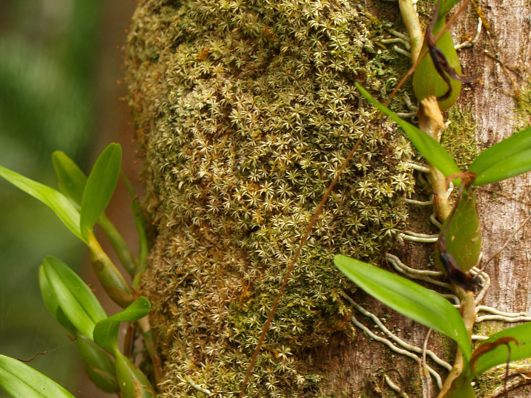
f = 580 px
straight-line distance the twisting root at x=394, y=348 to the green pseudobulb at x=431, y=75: 3.1 inches
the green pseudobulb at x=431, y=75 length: 1.0 inches
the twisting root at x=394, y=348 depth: 6.6 inches
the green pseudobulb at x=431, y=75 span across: 0.5 inches
